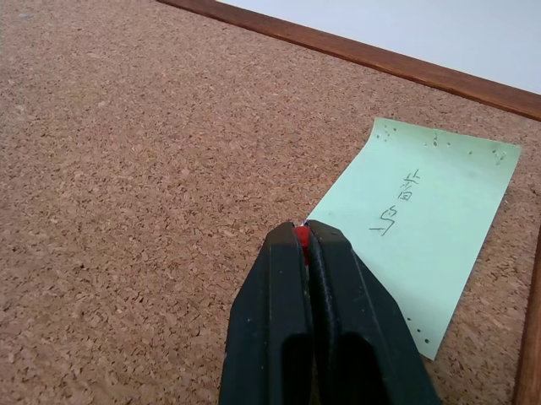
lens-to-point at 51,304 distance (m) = 0.097
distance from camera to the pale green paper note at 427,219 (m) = 0.117
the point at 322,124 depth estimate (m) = 0.150
